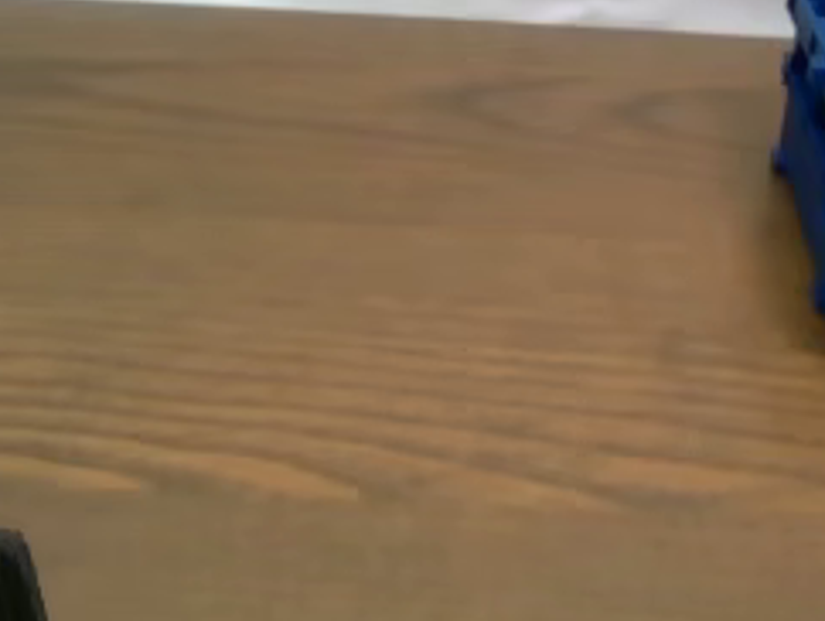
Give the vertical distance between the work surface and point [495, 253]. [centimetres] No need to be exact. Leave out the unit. 0
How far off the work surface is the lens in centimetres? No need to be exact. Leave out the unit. 25
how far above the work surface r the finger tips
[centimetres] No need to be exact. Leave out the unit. 17
